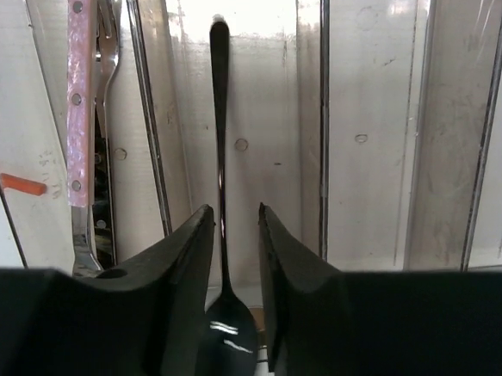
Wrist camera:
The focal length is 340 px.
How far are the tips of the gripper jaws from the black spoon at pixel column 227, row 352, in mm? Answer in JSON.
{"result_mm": 68}
